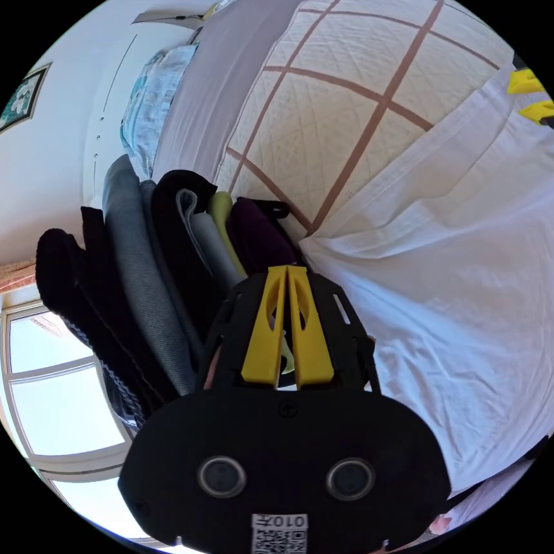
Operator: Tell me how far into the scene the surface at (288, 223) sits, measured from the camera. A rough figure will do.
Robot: 8 inches
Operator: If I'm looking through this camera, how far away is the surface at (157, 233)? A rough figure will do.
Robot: 5 inches
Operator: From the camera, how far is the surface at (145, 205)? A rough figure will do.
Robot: 5 inches
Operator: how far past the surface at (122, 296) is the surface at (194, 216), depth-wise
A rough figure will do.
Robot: 3 inches
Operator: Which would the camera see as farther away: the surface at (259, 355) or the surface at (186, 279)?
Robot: the surface at (186, 279)
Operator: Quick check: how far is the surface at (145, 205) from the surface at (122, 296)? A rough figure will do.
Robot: 4 inches
